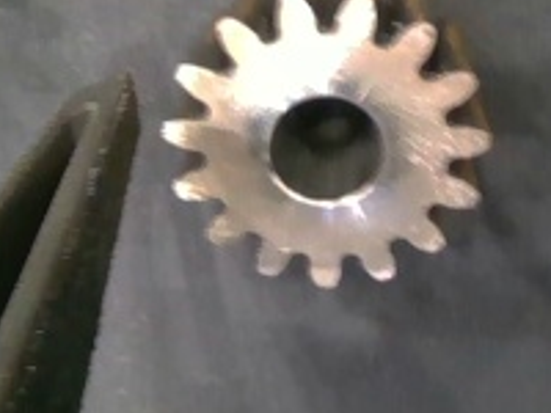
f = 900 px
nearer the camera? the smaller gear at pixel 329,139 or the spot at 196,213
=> I'd say the smaller gear at pixel 329,139.
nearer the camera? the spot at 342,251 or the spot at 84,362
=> I'd say the spot at 84,362.
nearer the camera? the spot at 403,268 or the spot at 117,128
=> I'd say the spot at 117,128.
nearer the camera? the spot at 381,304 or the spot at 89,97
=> I'd say the spot at 89,97.
